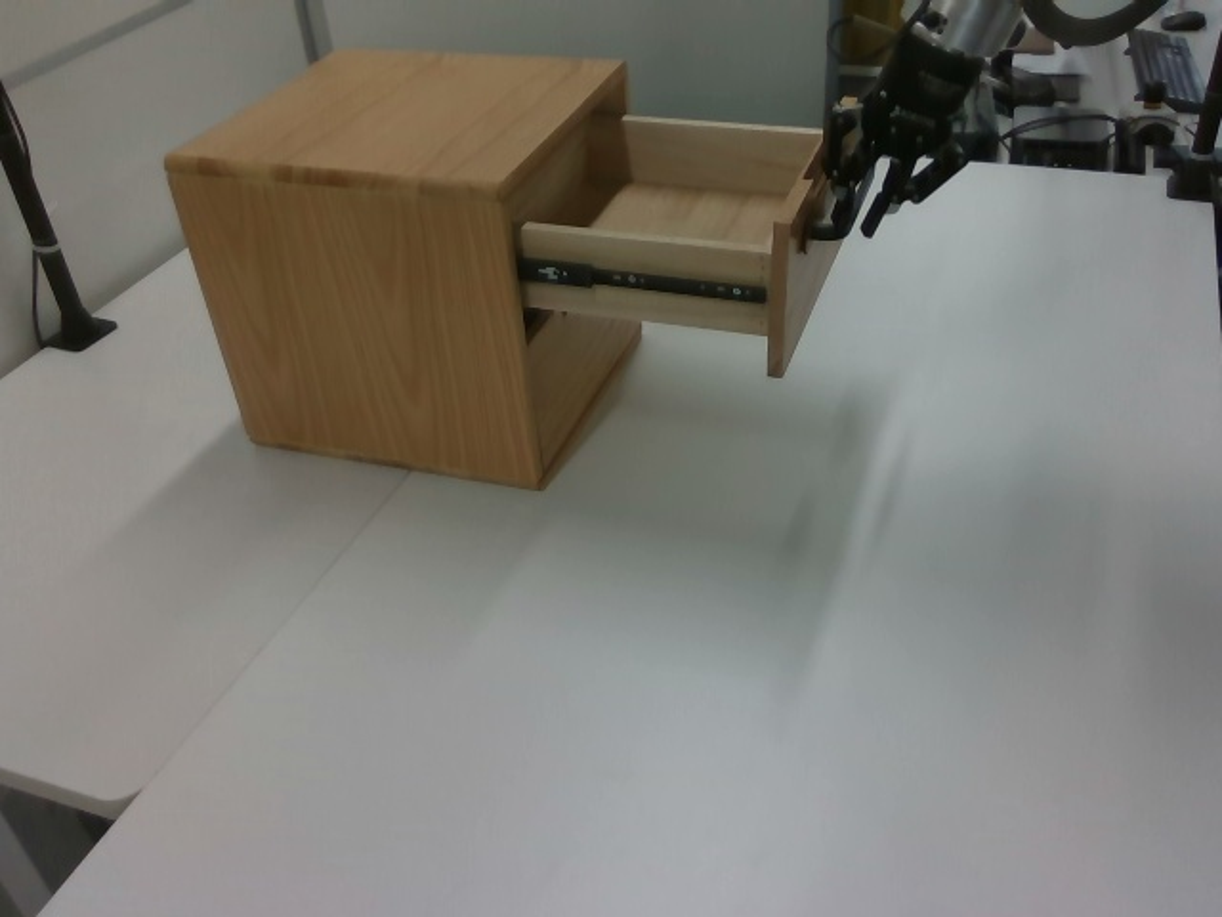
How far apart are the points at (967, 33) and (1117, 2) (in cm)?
14.8
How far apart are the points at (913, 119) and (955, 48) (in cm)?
7.2
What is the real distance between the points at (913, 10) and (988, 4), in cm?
5.9
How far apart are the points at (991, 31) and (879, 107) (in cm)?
10.7
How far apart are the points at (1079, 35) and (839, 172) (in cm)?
24.7
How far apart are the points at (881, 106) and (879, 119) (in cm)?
1.2
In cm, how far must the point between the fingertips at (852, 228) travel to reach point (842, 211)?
2.5
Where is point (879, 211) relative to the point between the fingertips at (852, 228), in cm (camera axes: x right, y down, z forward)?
2.1, -1.2, -1.7
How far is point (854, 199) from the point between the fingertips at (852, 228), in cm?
3.6
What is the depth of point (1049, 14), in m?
0.814
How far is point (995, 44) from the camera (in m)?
0.934
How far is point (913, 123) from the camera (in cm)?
99.8
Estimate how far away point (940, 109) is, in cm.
96.5
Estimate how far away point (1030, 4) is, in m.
0.826
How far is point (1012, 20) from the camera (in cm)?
92.7
